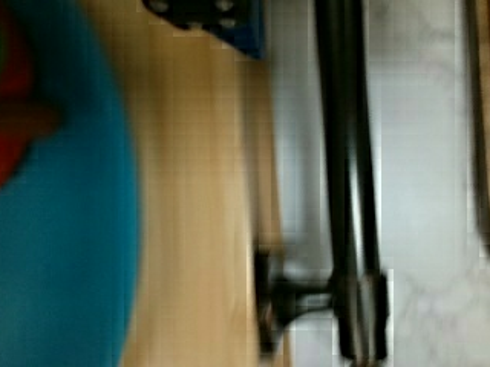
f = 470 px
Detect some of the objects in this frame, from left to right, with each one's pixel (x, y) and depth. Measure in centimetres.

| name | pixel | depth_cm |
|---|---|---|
| wooden cutting board | [199, 112] | 16.6 |
| black metal handle | [359, 285] | 20.1 |

